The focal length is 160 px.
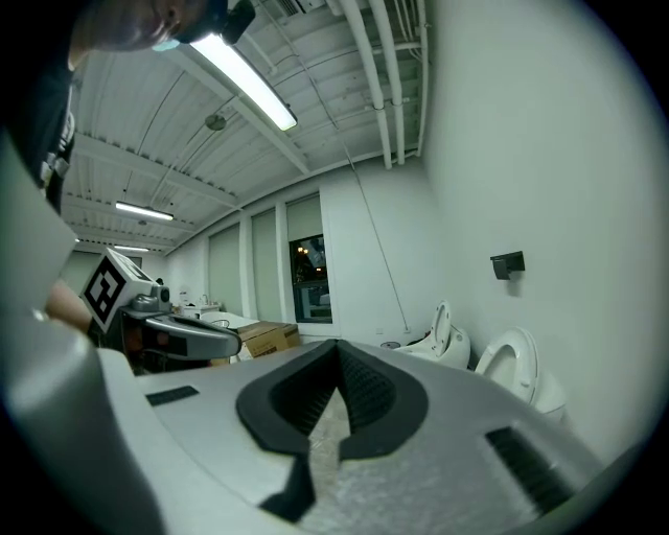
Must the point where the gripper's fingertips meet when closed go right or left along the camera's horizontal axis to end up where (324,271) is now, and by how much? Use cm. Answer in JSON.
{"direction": "left", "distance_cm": 16.0}

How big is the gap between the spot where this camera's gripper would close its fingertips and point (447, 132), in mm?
1666

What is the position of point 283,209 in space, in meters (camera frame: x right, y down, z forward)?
(-0.921, -0.954, 2.668)

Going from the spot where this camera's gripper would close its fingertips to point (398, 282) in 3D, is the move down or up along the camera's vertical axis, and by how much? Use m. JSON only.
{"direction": "down", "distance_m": 0.187}

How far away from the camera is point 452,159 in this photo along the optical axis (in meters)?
1.016

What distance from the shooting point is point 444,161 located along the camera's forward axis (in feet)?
3.794

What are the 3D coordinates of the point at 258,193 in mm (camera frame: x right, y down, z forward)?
(-1366, -1232, 2526)

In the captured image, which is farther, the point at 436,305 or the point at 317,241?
the point at 317,241

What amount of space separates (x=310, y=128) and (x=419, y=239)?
6.264 feet

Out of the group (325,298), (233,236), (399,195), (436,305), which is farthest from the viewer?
(233,236)

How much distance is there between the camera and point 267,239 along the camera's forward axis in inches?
110.65

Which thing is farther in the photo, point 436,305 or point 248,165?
point 248,165

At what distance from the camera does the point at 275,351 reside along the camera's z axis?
131.2cm

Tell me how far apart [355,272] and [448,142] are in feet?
5.557

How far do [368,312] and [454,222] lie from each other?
4.641ft

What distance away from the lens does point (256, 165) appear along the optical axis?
2.044 meters

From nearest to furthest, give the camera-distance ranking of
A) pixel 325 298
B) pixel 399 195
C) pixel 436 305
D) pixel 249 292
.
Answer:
pixel 436 305
pixel 399 195
pixel 325 298
pixel 249 292

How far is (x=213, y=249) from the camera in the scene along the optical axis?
3468mm

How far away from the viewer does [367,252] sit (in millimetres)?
1982

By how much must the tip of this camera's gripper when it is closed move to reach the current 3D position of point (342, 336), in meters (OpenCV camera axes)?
(0.102, 0.951, 1.904)

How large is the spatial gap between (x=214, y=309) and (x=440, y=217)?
14.578 ft

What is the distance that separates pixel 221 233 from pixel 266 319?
8.137ft

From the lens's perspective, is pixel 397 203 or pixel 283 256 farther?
pixel 283 256

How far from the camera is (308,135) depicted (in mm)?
1677

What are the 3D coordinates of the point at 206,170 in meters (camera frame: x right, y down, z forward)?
(-2.010, -1.437, 1.843)

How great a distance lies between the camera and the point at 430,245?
1703mm

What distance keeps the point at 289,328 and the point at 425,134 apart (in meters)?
2.865
